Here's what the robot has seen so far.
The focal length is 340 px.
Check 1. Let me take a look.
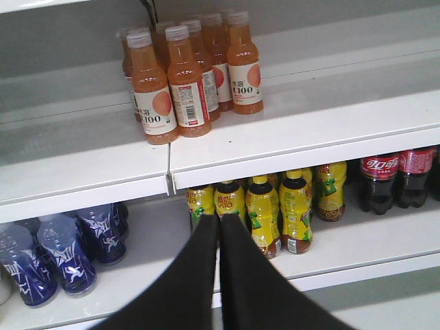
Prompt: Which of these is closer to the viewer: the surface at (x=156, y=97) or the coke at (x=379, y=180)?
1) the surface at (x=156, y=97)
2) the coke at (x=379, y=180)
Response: 1

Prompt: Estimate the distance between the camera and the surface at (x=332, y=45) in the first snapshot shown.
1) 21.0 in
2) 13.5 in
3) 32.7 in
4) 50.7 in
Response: 3

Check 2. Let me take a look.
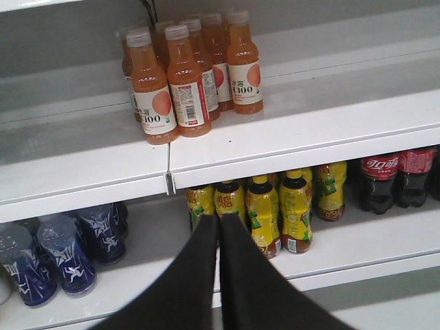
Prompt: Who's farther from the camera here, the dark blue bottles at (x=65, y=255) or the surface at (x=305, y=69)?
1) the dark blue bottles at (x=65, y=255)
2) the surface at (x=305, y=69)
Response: 2

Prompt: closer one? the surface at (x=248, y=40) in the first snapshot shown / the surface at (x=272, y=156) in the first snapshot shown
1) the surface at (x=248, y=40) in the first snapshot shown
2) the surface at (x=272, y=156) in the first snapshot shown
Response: 2

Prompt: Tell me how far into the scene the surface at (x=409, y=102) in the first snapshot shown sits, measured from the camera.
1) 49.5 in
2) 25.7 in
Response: 2

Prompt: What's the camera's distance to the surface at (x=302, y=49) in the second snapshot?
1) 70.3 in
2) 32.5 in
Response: 2

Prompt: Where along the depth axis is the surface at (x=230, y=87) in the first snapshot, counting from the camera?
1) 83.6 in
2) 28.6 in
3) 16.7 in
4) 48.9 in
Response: 2

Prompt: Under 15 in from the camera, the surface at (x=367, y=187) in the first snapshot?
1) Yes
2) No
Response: 2

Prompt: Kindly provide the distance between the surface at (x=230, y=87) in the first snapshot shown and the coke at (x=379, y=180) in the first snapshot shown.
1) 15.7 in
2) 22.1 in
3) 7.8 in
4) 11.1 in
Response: 1

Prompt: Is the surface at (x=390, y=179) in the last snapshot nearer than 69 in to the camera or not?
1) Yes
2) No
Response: 1

